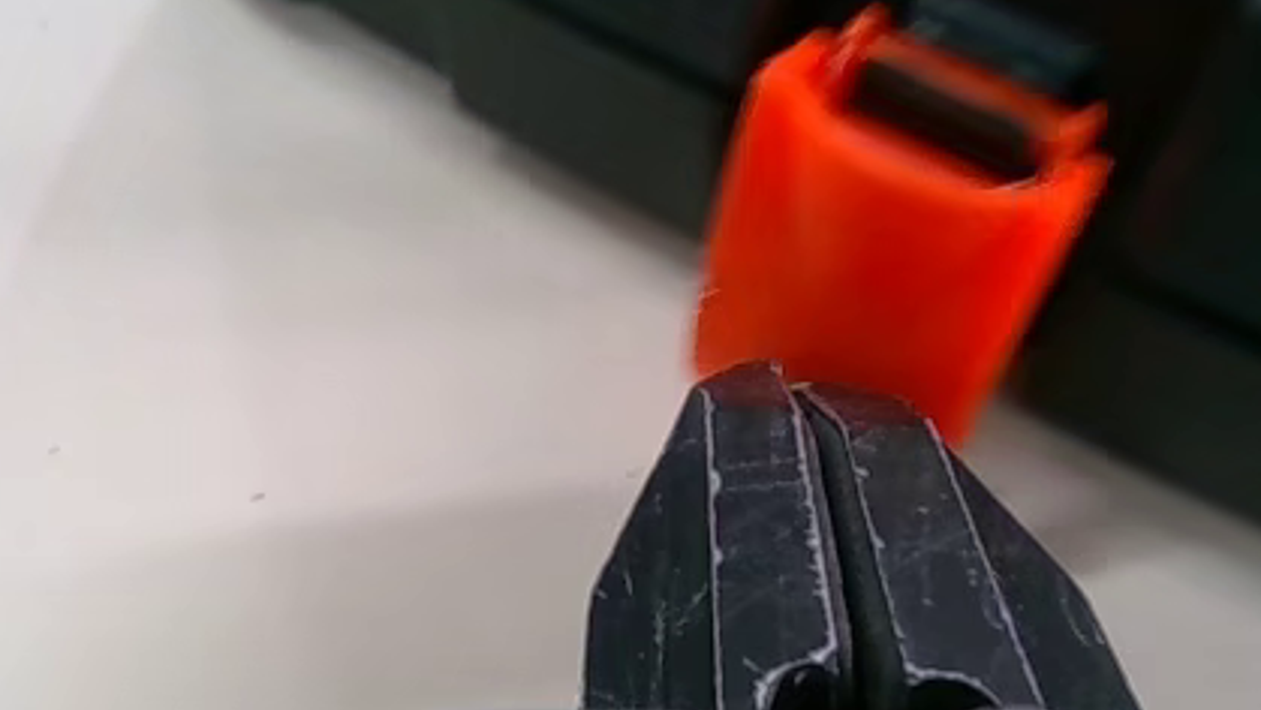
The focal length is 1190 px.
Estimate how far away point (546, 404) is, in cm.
13.1
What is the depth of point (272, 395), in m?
0.130
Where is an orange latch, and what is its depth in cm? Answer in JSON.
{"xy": [904, 218], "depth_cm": 10.0}
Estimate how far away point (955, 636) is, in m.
0.064
